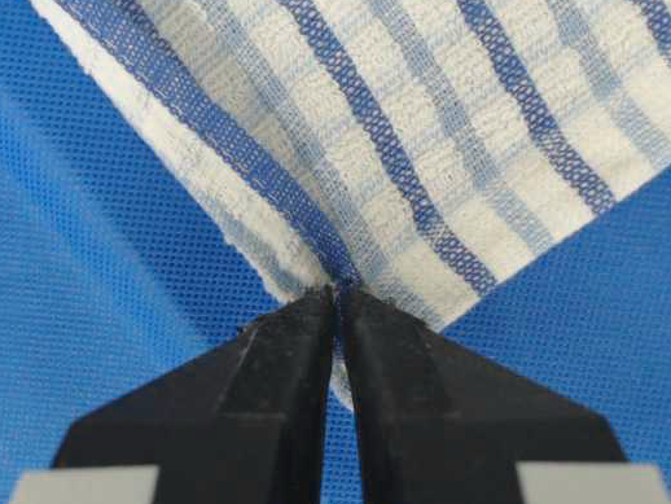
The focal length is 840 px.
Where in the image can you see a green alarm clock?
No green alarm clock in view, so I can't say.
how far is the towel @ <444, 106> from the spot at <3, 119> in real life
3.6 inches.
